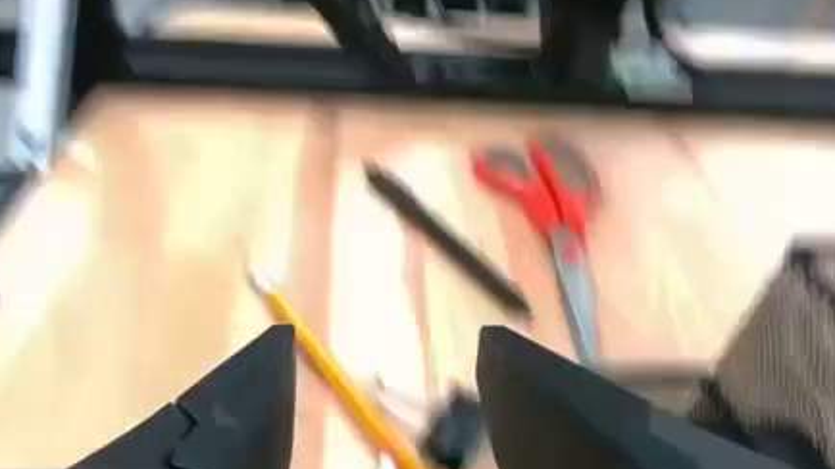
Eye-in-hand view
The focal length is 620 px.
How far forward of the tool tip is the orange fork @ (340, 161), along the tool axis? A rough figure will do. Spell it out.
Orange fork not visible.

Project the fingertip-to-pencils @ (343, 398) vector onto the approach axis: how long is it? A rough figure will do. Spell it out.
Twelve centimetres.

